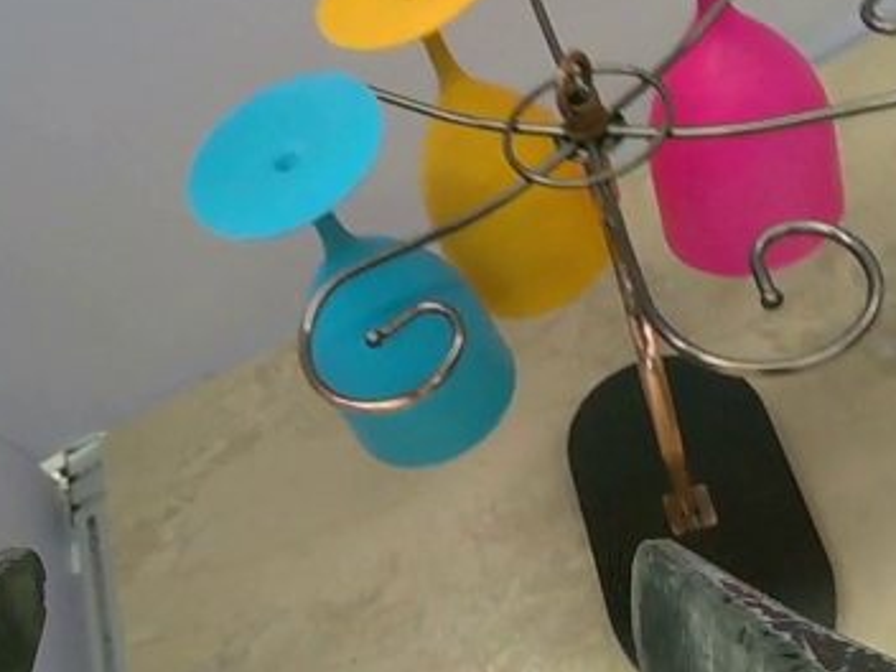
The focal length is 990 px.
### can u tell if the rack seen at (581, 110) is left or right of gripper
right

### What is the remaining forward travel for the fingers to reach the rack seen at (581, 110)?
0.202 m

